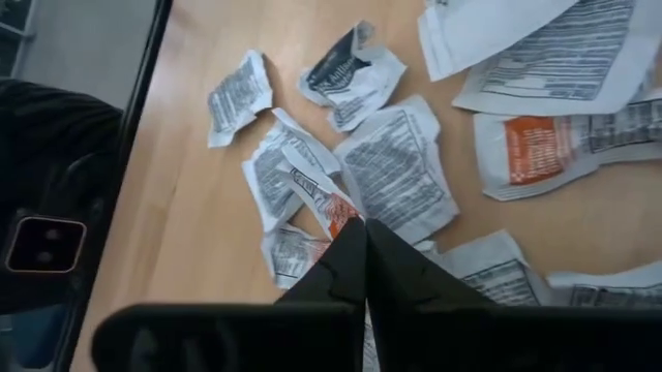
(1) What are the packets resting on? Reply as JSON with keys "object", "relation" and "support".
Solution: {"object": "packets", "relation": "on", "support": "light brown tabletop"}
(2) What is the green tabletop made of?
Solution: The tabletop isn't green; it's a light brown surface that looks like wood.
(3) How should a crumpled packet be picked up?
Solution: Pinch it gently by a raised edge or fold so the thin wrapper doesn't tear.
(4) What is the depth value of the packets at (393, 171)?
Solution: 127 mm
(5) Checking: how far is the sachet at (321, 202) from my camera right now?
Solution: 143 mm
